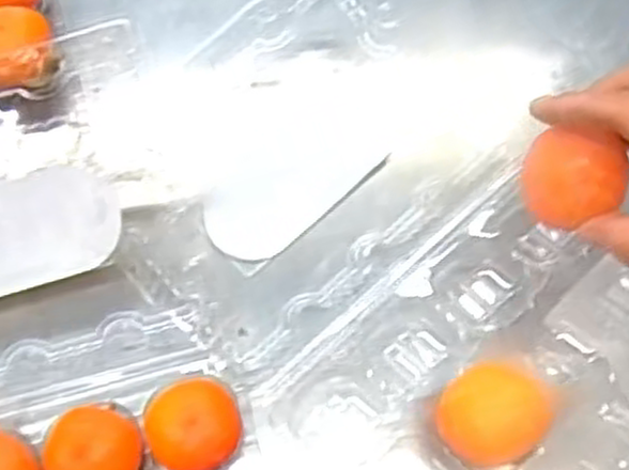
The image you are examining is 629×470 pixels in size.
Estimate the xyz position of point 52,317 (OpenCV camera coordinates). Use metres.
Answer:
(-0.162, 0.051, 0.500)

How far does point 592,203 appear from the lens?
405 mm

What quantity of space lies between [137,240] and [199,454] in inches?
5.51

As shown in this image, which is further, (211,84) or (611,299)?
(211,84)

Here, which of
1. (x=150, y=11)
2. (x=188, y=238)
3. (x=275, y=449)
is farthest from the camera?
(x=150, y=11)

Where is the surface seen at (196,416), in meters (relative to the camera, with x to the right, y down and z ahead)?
(-0.061, 0.094, 0.421)

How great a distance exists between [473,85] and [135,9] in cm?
23.9

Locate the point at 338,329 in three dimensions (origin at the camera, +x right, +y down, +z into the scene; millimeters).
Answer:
(14, 56, 486)

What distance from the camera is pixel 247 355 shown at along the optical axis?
480 millimetres

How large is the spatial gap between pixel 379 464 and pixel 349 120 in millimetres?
222

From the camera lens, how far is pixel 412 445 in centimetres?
47.4

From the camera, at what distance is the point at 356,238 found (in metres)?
0.518

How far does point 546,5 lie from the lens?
580 mm

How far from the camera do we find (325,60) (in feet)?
1.837

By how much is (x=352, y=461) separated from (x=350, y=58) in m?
0.263

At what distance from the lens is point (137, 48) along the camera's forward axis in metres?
0.561

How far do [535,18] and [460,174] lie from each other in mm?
134

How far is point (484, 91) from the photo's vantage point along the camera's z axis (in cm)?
55.1

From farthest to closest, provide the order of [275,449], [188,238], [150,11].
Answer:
[150,11]
[188,238]
[275,449]

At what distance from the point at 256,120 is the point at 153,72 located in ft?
0.252

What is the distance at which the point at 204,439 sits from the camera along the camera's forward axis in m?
0.419

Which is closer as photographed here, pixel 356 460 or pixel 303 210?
pixel 356 460

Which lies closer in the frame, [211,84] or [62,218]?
[62,218]
